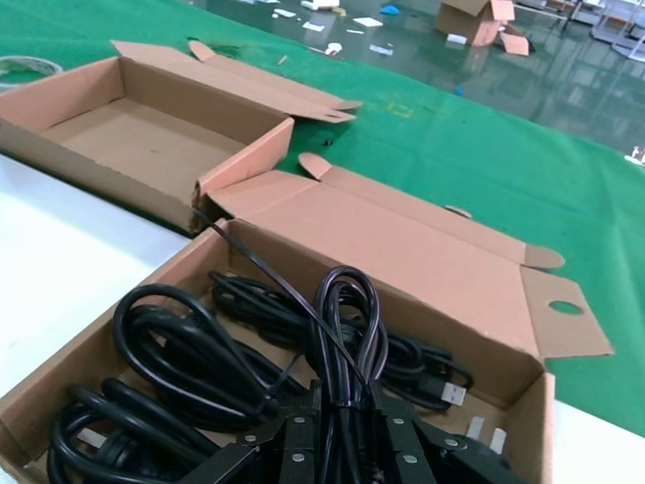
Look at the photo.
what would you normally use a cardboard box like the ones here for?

It's normally used for packing, storing or shipping things.

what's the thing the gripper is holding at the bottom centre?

It's a bundled black cable.

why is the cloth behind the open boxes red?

It's not red, it's green.

Distance, the spot at (241, 11) to the box wall seen at (90, 348)? Answer in m. A rough figure will do. Just the number.

3.7

Is it the box wall seen at (90, 348) or the spot at (127, 261) that's farther from the camera?

spot at (127, 261)

Camera-wise, the spot at (576, 300) or the spot at (445, 22), which is closer?

spot at (576, 300)

